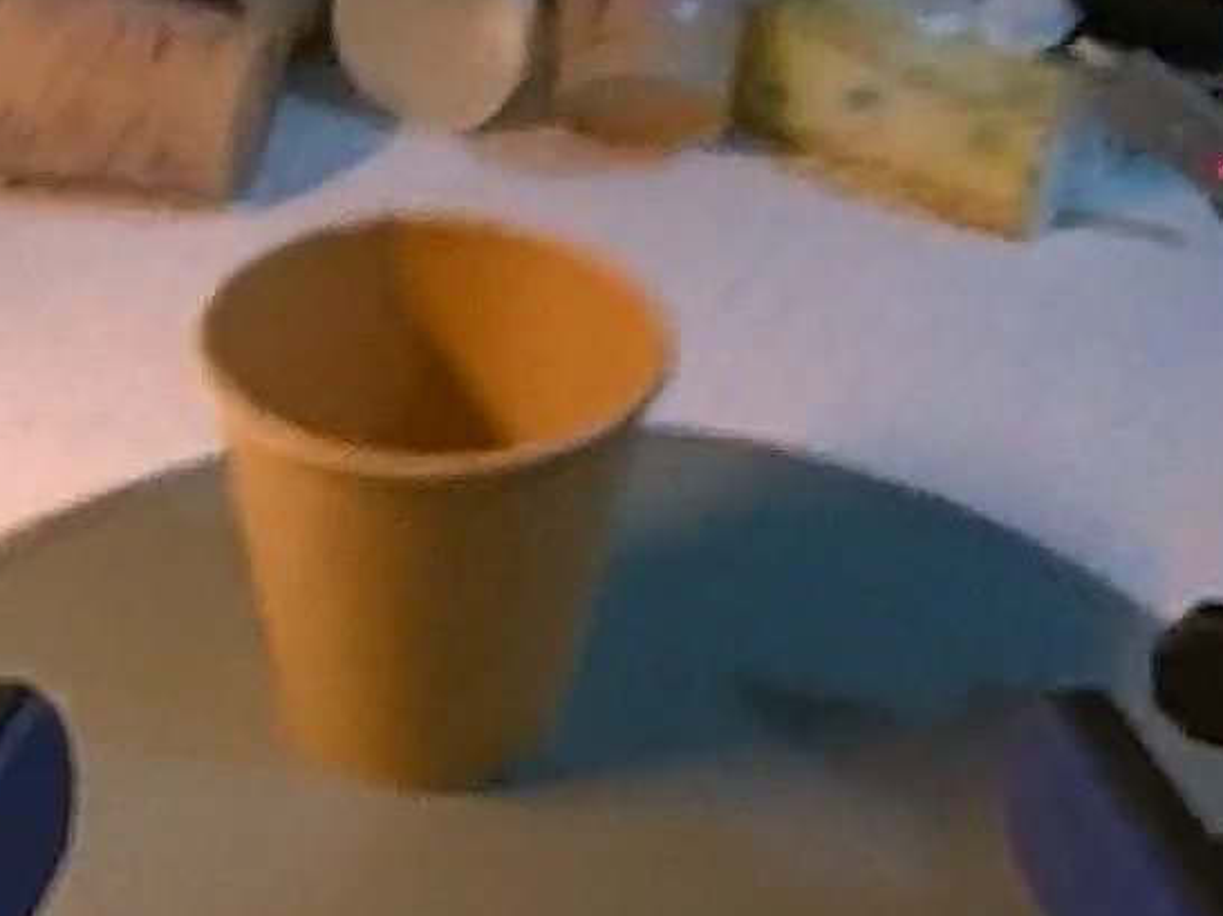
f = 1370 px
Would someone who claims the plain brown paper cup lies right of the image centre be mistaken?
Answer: Yes
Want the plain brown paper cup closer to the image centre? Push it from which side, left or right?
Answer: Left
